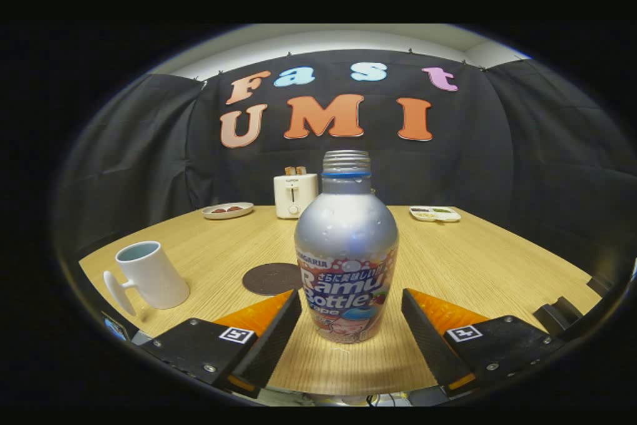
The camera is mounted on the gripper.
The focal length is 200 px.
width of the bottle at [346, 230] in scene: 6 centimetres
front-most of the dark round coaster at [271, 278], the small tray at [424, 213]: the dark round coaster
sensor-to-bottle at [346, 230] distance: 11 centimetres
